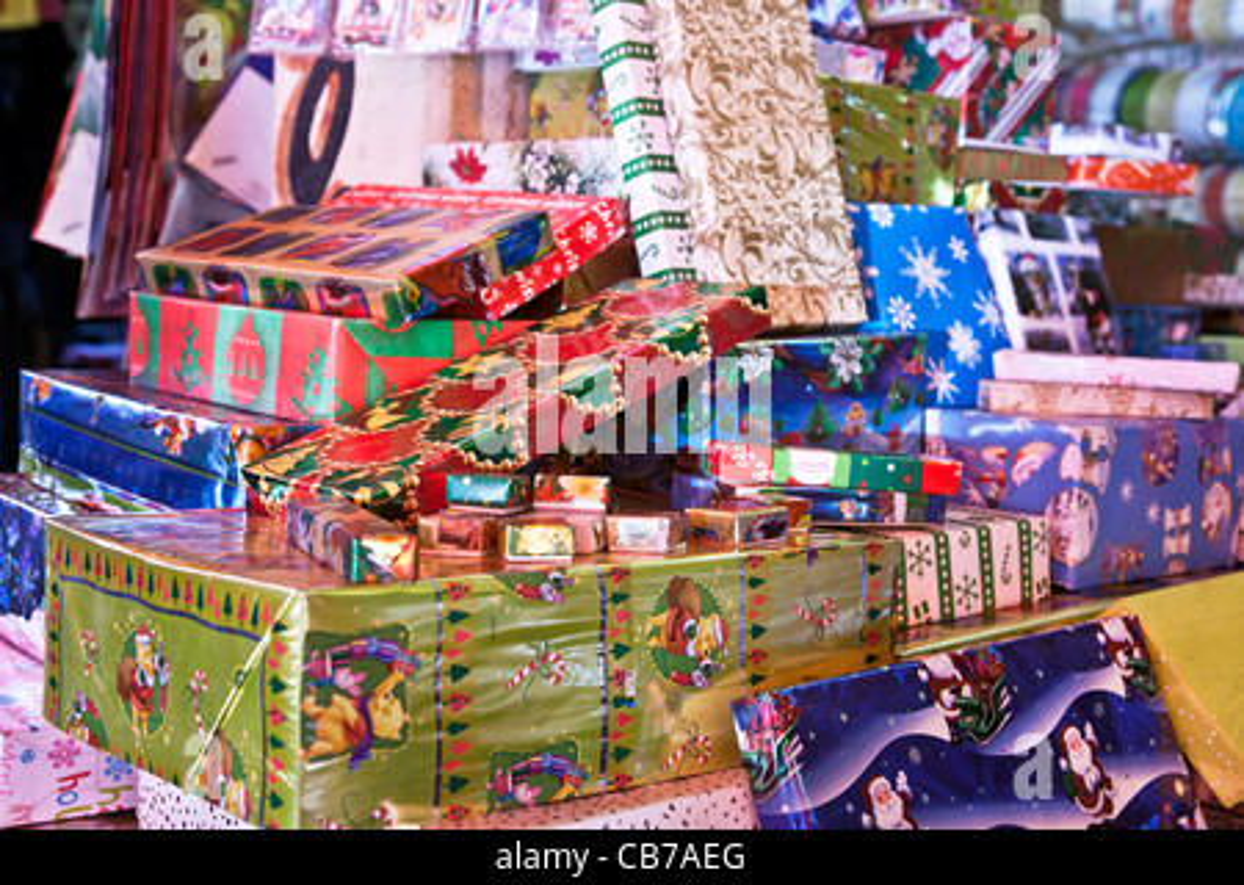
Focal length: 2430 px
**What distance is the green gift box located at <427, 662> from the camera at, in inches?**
~50.6 in

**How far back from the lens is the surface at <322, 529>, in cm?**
~131.6 cm

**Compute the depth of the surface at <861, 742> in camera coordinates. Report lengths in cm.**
~139.0 cm

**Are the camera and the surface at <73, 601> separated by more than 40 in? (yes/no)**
yes

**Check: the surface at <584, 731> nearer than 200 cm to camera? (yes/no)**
yes

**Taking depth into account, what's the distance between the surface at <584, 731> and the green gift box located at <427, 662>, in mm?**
~110 mm

